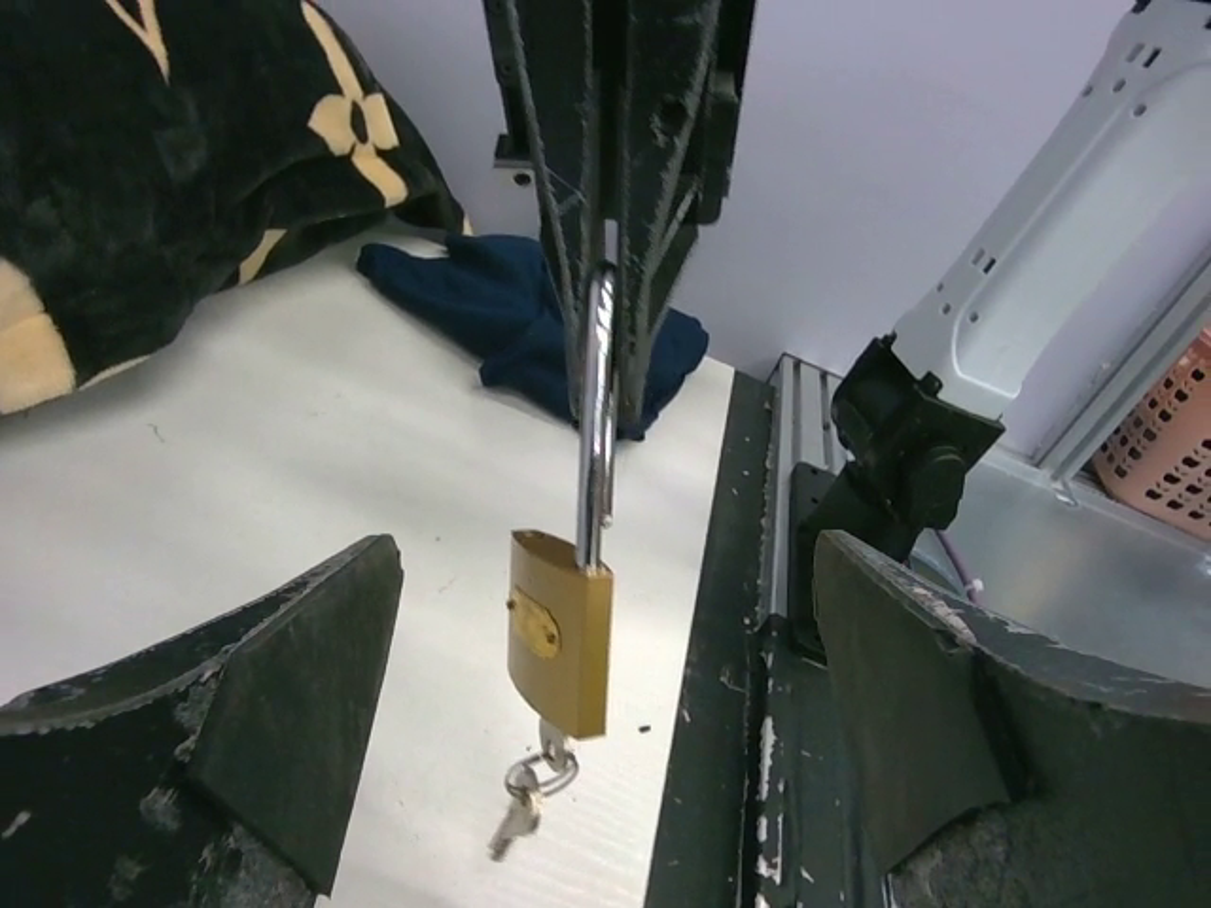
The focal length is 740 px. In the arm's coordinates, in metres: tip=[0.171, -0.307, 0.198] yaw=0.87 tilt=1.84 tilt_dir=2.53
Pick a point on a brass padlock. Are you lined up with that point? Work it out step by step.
Brass padlock: pixel (561, 604)
Where the gripper would land if lowered vertically: below the image
Gap right in the image: about 0.001 m
Gap up in the image: about 0.025 m
Image right, in the arm's axes = (cos(yaw), sin(yaw)) = (cos(0.87), sin(0.87)) = (0.645, 0.764)
Image up, in the arm's axes = (-sin(yaw), cos(yaw)) = (-0.764, 0.645)
Move = gap right * image right + gap up * image up = 0.001 * (0.645, 0.764) + 0.025 * (-0.764, 0.645) = (-0.018, 0.017) m
Target = tip + move = (0.171, -0.307) + (-0.018, 0.017) = (0.153, -0.290) m
Length of the move = sqrt((-0.018)^2 + 0.017^2) = 0.025 m
Lined up (within 0.02 m)? 0.025 >= 0.02, so no
